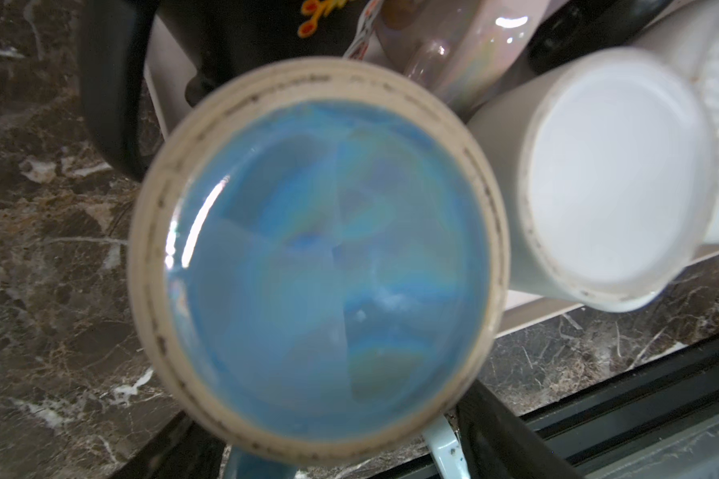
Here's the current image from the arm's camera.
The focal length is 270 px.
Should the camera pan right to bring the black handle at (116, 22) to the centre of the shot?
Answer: no
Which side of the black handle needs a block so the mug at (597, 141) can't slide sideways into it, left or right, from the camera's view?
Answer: right
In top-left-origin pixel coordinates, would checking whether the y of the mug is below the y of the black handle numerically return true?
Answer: no
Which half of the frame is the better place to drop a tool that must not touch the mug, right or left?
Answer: left
